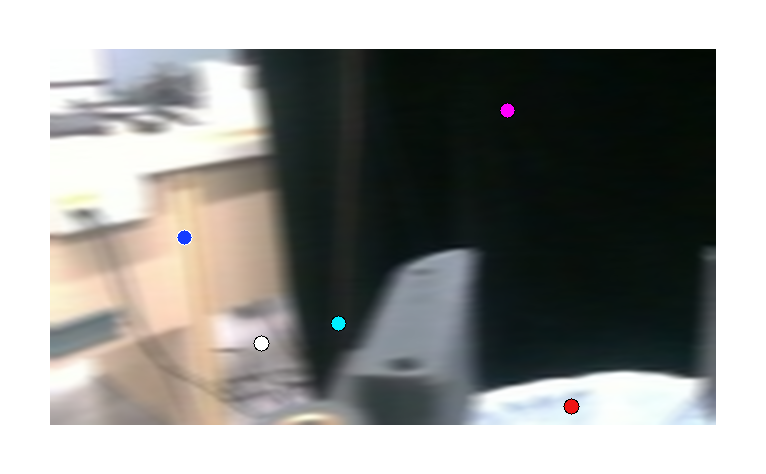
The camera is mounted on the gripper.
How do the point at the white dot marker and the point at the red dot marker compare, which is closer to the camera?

The point at the red dot marker

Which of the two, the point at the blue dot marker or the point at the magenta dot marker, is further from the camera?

The point at the blue dot marker

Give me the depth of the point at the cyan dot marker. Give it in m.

1.56 m

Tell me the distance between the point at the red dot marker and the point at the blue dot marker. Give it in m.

1.43 m

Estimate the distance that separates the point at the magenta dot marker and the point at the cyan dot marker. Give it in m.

0.57 m

